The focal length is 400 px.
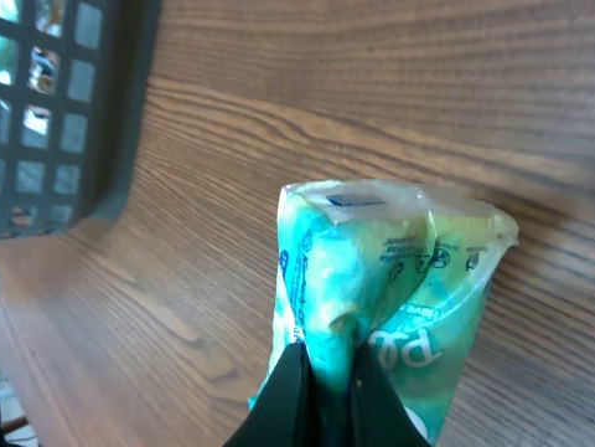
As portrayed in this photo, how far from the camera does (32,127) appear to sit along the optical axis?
0.270 meters

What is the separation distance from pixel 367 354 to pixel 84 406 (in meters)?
0.417

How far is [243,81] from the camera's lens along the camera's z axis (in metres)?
0.254

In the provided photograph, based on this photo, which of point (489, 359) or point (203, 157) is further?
point (203, 157)

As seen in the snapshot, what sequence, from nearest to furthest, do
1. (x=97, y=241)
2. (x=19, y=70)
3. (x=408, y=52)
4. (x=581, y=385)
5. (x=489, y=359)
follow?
1. (x=581, y=385)
2. (x=489, y=359)
3. (x=408, y=52)
4. (x=19, y=70)
5. (x=97, y=241)

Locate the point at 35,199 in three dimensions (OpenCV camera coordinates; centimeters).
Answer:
(-17.9, -1.7, 28.8)

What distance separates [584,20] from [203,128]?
0.724 feet

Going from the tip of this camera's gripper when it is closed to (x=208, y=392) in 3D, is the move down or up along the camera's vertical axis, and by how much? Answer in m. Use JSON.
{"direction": "down", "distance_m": 0.079}

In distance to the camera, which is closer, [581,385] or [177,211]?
[581,385]

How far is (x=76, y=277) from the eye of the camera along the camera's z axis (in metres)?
0.422

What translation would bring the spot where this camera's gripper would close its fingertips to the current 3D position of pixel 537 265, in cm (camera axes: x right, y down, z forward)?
(8.2, -1.9, 4.7)

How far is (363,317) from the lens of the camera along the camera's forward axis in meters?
0.081

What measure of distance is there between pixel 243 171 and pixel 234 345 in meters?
0.108

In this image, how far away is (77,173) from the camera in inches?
11.90

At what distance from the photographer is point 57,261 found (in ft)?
1.496

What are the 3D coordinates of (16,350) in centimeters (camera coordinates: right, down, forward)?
(-36.5, 16.6, 54.9)

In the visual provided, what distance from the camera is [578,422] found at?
132mm

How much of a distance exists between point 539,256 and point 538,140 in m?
0.043

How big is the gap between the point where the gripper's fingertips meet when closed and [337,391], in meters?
0.019

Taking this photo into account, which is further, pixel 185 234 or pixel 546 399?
pixel 185 234

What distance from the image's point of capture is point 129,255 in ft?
1.141

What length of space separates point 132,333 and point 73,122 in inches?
6.71

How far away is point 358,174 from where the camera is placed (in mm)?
195

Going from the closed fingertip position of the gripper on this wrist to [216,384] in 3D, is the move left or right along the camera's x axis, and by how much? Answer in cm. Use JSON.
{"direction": "left", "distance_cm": 5.9}

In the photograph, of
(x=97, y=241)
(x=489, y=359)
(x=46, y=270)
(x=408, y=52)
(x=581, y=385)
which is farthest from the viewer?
(x=46, y=270)

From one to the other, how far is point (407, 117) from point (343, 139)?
3.5 cm

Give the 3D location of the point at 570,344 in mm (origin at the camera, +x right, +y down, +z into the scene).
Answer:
(97, 43, 134)
